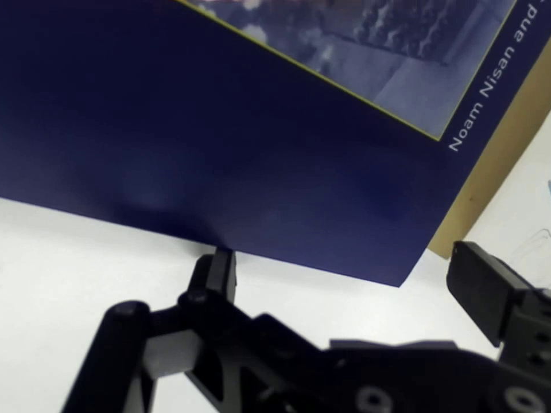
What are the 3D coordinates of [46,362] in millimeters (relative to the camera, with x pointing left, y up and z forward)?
(87, -59, 147)

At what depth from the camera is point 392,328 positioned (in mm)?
219

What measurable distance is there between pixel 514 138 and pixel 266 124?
125 millimetres

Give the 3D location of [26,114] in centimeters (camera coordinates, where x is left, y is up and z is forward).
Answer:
(7.0, 2.6, 10.8)

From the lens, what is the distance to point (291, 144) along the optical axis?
0.446ft

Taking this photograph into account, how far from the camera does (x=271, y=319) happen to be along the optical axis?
97mm

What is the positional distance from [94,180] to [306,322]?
0.12 metres

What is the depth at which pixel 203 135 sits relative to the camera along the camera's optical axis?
12.5cm

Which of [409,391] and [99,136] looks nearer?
[409,391]

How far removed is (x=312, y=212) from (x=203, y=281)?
5.0cm

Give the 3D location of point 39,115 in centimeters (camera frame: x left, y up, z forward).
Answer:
(6.7, 2.6, 10.9)

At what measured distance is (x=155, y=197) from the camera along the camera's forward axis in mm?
130

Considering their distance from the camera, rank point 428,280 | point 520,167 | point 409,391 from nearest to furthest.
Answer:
1. point 409,391
2. point 520,167
3. point 428,280

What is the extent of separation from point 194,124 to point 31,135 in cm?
4.7

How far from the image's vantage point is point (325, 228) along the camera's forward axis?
0.16m

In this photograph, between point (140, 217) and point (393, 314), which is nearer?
point (140, 217)

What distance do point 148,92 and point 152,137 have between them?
1.4 cm

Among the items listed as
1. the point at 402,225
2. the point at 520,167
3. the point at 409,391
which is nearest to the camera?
the point at 409,391

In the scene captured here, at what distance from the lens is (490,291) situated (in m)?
0.13

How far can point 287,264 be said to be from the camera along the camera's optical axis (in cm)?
17.3

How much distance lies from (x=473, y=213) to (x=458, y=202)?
0.036ft

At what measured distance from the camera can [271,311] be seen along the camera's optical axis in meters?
0.18

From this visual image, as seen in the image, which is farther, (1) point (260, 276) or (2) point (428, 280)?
(2) point (428, 280)
